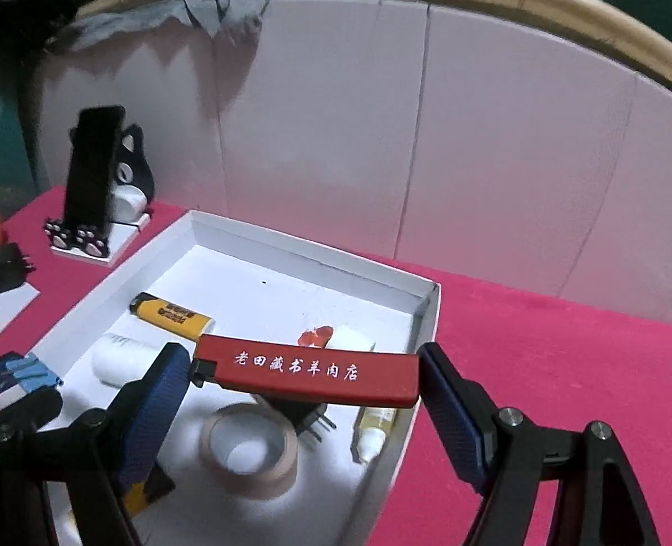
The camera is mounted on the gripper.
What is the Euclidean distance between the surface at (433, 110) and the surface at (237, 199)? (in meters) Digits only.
0.225
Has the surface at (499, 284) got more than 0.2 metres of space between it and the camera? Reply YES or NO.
YES
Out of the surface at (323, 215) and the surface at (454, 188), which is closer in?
surface at (454, 188)
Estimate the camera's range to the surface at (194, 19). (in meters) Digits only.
0.240
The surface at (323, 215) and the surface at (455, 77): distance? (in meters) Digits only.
0.186
